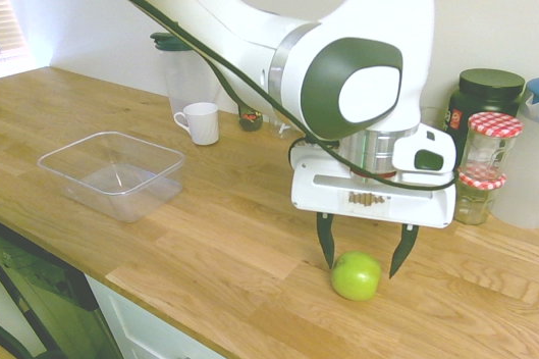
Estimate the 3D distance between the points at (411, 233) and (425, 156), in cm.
11.5
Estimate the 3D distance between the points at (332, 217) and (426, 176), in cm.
13.2
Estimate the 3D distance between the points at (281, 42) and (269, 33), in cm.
2.5
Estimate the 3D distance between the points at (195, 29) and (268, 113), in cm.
9.6
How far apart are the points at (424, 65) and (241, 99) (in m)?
0.182
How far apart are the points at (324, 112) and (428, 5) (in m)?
0.141
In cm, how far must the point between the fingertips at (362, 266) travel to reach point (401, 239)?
8.0
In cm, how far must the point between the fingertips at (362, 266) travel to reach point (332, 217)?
9.4
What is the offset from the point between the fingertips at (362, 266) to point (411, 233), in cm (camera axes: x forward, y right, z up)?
-6.4, 5.1, 4.7
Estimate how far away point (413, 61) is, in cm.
37.0
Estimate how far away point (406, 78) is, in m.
0.376
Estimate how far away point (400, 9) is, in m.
0.342
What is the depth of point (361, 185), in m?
0.478
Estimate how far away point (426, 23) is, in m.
0.359
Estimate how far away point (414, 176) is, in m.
0.441
